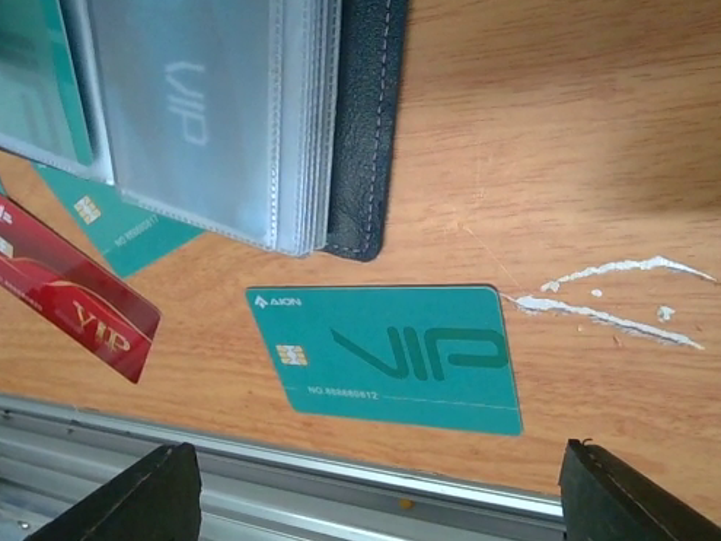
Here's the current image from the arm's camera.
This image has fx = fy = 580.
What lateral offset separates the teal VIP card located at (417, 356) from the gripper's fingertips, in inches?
0.4 inches right.
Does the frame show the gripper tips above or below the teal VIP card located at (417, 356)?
Below.
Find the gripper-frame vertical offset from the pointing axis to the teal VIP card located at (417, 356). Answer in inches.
1.1 inches down.
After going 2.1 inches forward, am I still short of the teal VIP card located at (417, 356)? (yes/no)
Yes.
